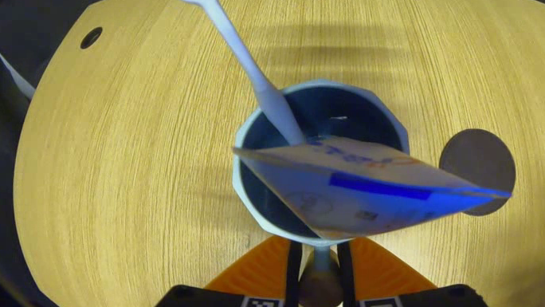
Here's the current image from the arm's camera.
Find the depth of pixel (442, 243). Use millimetres. Tell me briefly. 198 millimetres from the camera.
How much distance separates the camera from pixel (104, 181) in millimetres? Tell me briefly. Around 275 millimetres.
Which lies at the greater depth: pixel (144, 8) or pixel (519, 191)? Tell me briefly. That would be pixel (144, 8).
Is pixel (213, 242) more distant from the camera than 100 millimetres? True or false? True.
What's the range from the camera to pixel (190, 97) in millimetres? Tell me briefly. The depth is 284 millimetres.
Is pixel (205, 173) at less than 130 millimetres from the camera? True or false? False.
